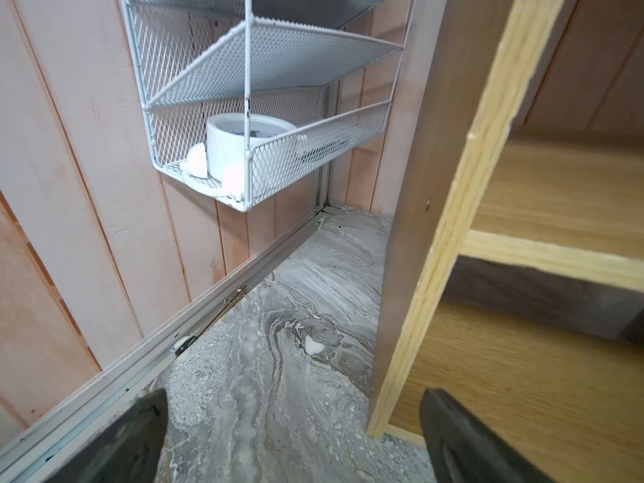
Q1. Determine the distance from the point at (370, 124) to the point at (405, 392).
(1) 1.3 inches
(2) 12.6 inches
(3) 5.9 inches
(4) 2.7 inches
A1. (2) 12.6 inches

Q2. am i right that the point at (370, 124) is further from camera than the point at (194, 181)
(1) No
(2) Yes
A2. (2) Yes

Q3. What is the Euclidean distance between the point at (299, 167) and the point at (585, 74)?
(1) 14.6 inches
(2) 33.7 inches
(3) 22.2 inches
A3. (1) 14.6 inches

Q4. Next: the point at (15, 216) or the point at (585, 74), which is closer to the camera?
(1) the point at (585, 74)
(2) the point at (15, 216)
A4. (2) the point at (15, 216)

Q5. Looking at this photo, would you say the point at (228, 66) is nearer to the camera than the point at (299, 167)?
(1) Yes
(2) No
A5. (1) Yes

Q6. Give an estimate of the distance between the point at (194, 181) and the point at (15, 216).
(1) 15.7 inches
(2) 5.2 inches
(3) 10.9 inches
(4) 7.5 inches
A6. (2) 5.2 inches

